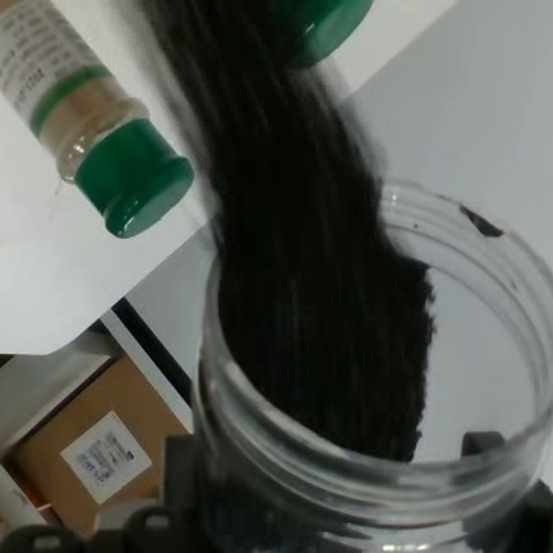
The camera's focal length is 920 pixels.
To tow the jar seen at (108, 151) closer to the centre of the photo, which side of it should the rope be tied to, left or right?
right

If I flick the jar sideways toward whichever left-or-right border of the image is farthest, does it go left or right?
right

